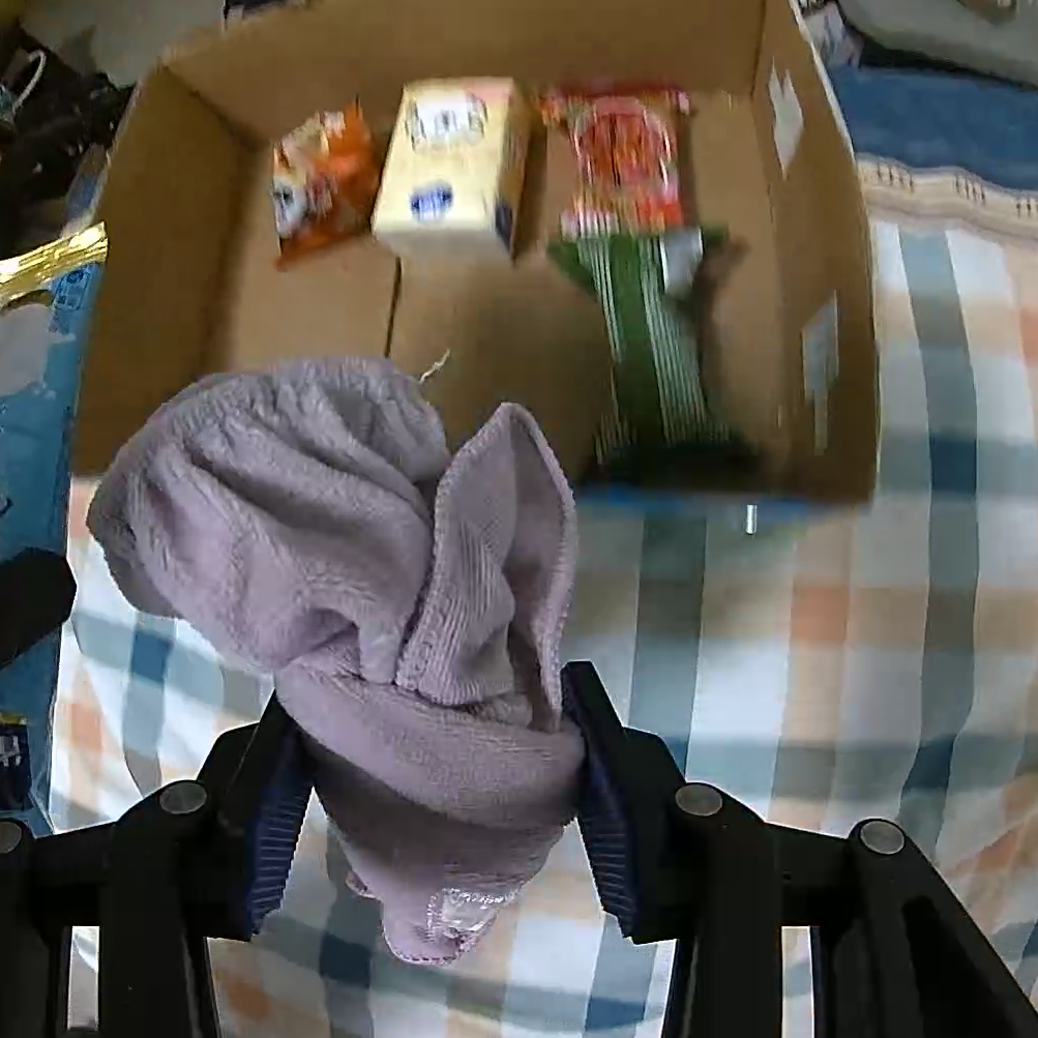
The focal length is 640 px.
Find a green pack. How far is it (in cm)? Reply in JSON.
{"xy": [651, 349], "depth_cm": 23.2}
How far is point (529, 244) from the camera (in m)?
0.308
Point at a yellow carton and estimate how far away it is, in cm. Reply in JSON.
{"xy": [454, 173], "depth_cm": 27.8}
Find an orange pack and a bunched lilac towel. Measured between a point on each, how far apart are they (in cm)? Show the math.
Orange pack: at (320, 183), depth ≈ 29.9 cm
Bunched lilac towel: at (361, 535), depth ≈ 9.4 cm
Offset across the image ≈ 18.2 cm
Depth offset = 29.9 - 9.4 = 20.5 cm
Distance = sqrt(offset across the image^2 + depth offset^2) = sqrt(18.2^2 + 20.5^2) = 27.4 cm
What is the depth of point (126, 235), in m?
0.293
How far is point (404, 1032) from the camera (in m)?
0.269
